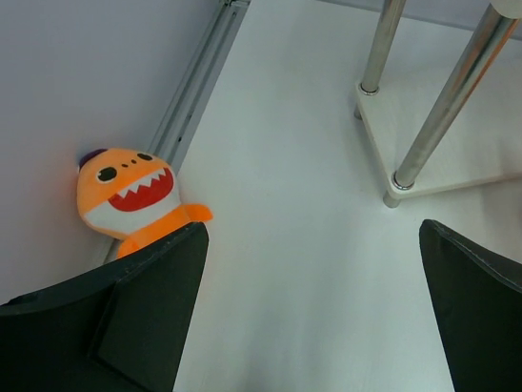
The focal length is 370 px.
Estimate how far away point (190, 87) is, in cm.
64.7
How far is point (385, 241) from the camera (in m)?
0.514
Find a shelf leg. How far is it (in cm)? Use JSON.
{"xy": [493, 30], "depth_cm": 26.6}
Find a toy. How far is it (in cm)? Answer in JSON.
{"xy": [128, 198], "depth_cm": 42.5}
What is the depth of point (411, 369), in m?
0.441
